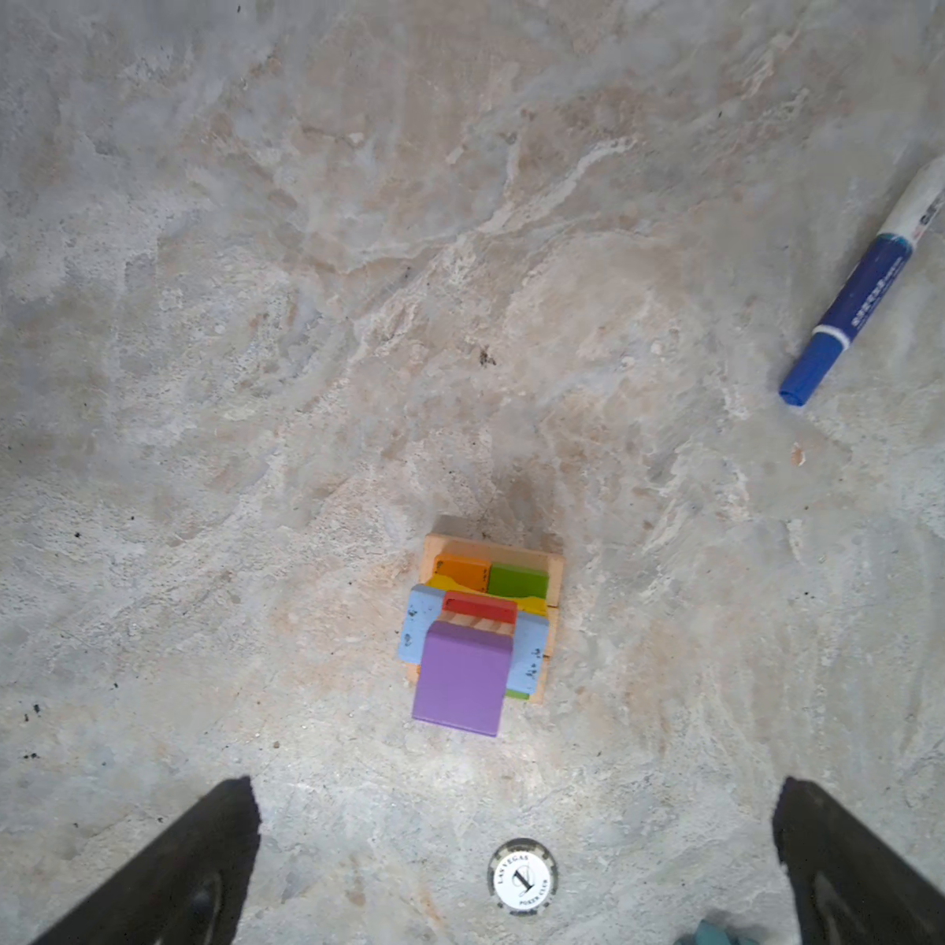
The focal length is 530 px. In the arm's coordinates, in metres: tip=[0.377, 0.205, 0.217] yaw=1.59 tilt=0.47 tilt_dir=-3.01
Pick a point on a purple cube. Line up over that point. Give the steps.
Purple cube: at (463, 687)
Going straight down, the gripper lands at: (523, 636)
Gap right in the picture ≈ -0.019 m
Gap up in the picture ≈ -0.007 m
Picture right, in the arm's axes = (cos(yaw), sin(yaw)) = (cos(1.59), sin(1.59)) = (-0.019, 1.000)
Picture up, in the arm's axes = (-sin(yaw), cos(yaw)) = (-1.000, -0.019)
Move = gap right · picture right + gap up · picture up = -0.019 · (-0.019, 1.000) + (-0.007) · (-1.000, -0.019) = (0.007, -0.019) m
New position = tip + move = (0.377, 0.205) + (0.007, -0.019) = (0.384, 0.186) m
Distance to move = √(0.007² + (-0.019)²) = 0.02025 m
Lined up before the move (within 0.02 m)? 0.02025 ≥ 0.02, so no
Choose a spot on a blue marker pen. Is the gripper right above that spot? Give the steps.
Blue marker pen: at (863, 282)
Going straight down, the gripper lands at: (523, 636)
Gap right in the picture ≈ 0.169 m
Gap up in the picture ≈ 0.155 m
Picture right, in the arm's axes = (cos(yaw), sin(yaw)) = (cos(1.59), sin(1.59)) = (-0.019, 1.000)
Picture up, in the arm's axes = (-sin(yaw), cos(yaw)) = (-1.000, -0.019)
Move = gap right · picture right + gap up · picture up = 0.169 · (-0.019, 1.000) + 0.155 · (-1.000, -0.019) = (-0.158, 0.166) m
New position = tip + move = (0.377, 0.205) + (-0.158, 0.166) = (0.219, 0.371) m
Distance to move = √((-0.158)² + 0.166²) = 0.229 m
Lined up (within 0.02 m)? 0.229 ≥ 0.02, so no
